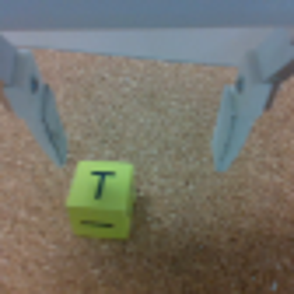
(1) How wide is the yellow block where the fingers would close on it?
Solution: 3.6cm
